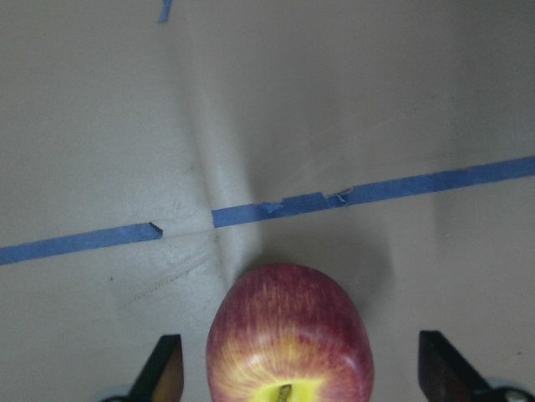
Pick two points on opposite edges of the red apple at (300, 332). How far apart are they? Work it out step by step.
Actual span ~ 6.9 cm
Opposite edges: (209, 332), (365, 332)
Apparent span = 365 - 209 = 156 px
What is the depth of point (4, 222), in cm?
21.3
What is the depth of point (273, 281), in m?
0.18
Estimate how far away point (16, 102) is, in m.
0.20
